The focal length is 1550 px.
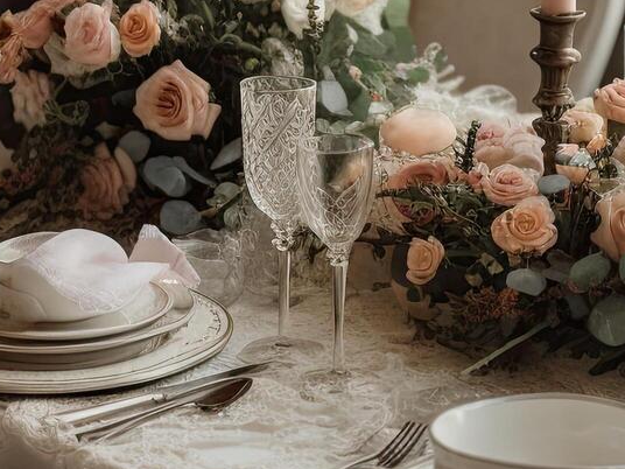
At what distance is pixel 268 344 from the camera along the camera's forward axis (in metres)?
1.32

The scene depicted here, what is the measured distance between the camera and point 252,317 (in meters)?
1.40

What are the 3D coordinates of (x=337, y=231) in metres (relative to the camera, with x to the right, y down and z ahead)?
(0.02, 0.00, 1.18)

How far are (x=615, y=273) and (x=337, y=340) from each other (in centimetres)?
23

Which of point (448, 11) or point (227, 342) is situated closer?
point (227, 342)

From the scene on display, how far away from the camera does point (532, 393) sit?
1.10 metres

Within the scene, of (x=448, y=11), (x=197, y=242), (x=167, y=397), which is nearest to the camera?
(x=167, y=397)

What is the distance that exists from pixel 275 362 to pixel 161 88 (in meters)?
0.33

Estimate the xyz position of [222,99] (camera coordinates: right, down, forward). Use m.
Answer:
(-0.09, -0.13, 1.54)

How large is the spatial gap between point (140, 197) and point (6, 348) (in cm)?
34

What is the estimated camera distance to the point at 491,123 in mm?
1546

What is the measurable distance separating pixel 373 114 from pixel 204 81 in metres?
0.21

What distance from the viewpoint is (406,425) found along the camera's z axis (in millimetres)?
1153

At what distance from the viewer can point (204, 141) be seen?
154cm

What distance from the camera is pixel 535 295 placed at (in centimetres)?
122

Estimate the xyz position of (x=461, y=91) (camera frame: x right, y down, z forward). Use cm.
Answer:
(24, -23, 245)

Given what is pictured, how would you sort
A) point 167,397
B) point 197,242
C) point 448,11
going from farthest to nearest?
point 448,11
point 197,242
point 167,397

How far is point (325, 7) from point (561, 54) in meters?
0.34

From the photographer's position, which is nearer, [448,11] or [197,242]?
[197,242]

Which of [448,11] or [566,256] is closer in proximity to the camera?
[566,256]

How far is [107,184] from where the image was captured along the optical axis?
1539 millimetres

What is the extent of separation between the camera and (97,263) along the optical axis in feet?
4.30

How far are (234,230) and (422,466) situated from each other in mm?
459
